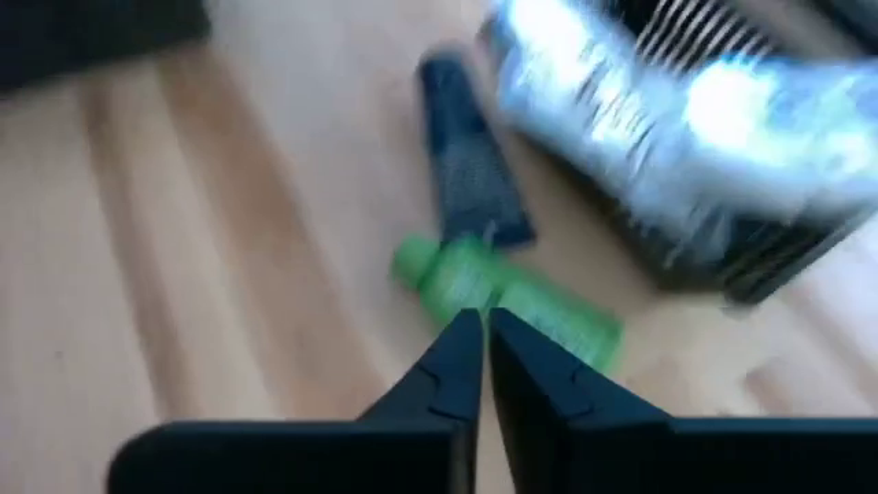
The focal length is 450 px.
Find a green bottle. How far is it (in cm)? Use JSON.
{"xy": [461, 276], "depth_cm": 17.7}
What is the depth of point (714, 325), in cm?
19.5
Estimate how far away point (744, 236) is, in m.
0.160
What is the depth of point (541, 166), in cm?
22.5
